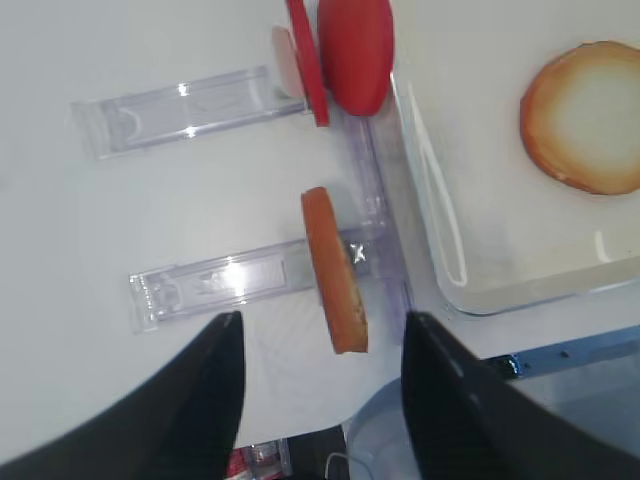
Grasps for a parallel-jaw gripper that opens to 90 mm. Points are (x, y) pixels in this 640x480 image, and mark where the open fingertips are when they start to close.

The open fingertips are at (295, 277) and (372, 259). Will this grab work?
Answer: Yes

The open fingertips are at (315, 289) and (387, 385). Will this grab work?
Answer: No

